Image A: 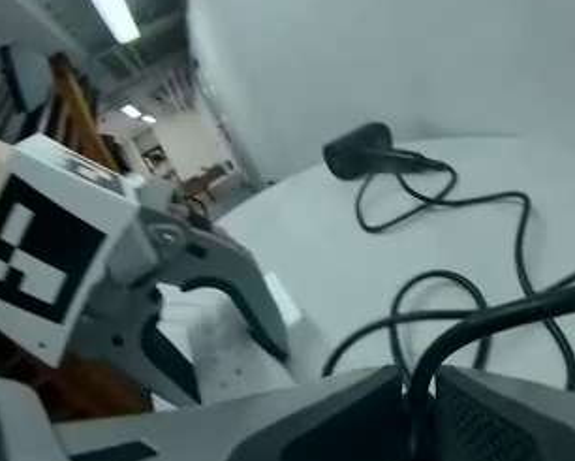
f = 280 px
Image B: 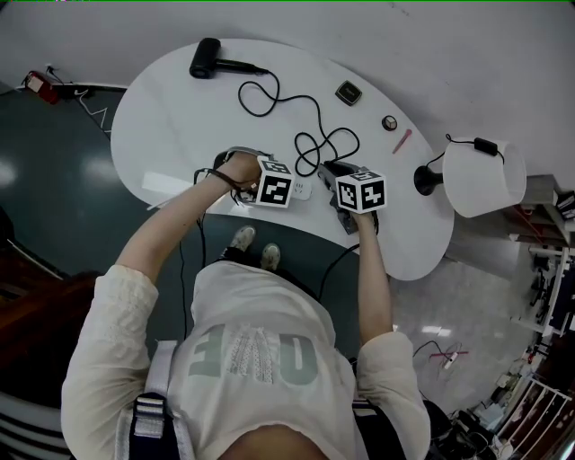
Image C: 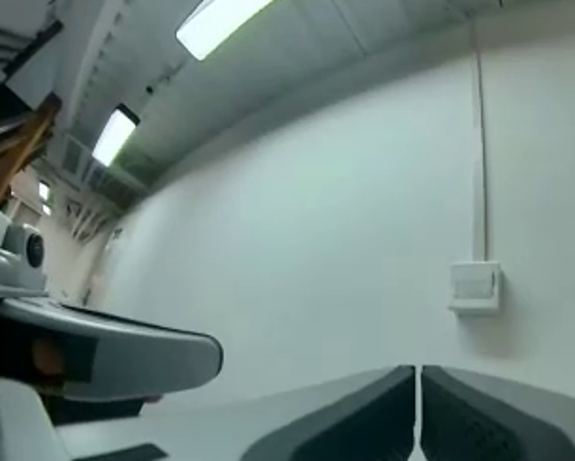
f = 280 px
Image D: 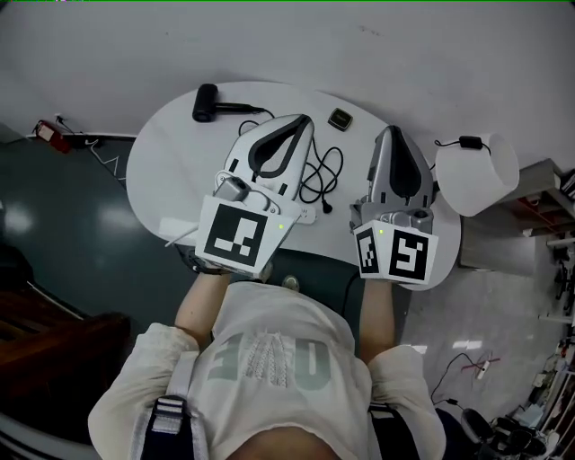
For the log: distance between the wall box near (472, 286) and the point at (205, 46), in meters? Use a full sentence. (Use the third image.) Measured point to point, the wall box near (472, 286) and the point at (205, 46) are 1.487 meters apart.
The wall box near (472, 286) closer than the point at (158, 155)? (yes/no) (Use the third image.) Yes
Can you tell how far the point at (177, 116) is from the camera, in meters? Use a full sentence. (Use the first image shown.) The photo places the point at (177, 116) at a depth of 4.891 meters.
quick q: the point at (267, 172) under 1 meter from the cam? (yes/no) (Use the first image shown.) No
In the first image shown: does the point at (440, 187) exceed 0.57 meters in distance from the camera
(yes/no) No
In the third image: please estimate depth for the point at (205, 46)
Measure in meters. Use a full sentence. Along the camera's viewing axis, the point at (205, 46) is 1.284 meters out.
